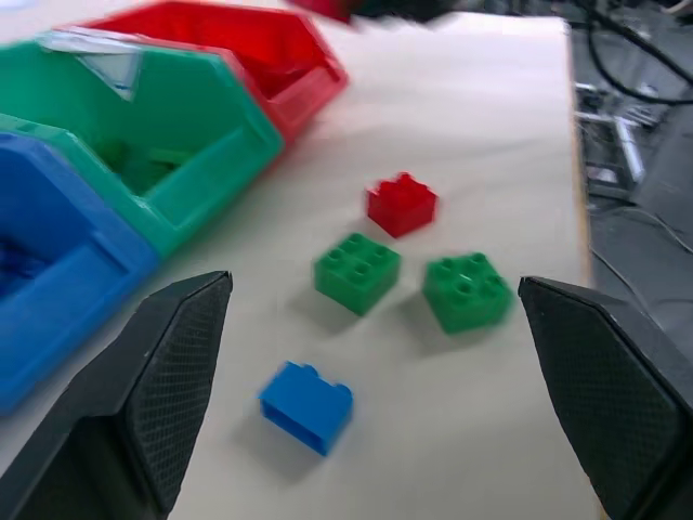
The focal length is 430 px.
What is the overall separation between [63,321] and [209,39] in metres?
0.319

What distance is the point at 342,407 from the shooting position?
0.157 metres

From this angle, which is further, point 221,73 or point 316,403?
point 221,73

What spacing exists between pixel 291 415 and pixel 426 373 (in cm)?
6.0

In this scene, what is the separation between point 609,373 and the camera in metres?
0.069

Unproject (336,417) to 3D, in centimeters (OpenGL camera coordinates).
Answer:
(-0.4, -5.6, -15.4)

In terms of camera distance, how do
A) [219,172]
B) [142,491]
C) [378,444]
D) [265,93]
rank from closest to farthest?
[142,491] < [378,444] < [219,172] < [265,93]

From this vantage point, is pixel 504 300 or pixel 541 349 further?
pixel 504 300

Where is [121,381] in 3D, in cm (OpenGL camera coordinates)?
(-3.1, -1.7, -5.9)

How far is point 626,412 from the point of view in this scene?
6.5 cm

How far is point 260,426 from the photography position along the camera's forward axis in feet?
0.532

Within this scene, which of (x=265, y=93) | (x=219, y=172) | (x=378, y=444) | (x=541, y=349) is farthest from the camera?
(x=265, y=93)

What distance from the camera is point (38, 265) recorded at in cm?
20.3

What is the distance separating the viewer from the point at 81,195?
172 mm

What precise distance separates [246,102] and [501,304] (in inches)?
7.40

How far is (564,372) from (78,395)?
83mm

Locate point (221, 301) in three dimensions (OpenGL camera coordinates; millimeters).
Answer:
(-27, -9, -93)

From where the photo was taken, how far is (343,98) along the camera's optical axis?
0.398 m

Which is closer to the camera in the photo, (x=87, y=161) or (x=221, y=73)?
(x=87, y=161)

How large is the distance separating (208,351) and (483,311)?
5.54 inches

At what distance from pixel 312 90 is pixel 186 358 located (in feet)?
0.933

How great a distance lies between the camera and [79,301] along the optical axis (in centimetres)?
15.9

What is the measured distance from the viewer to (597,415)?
0.072 meters
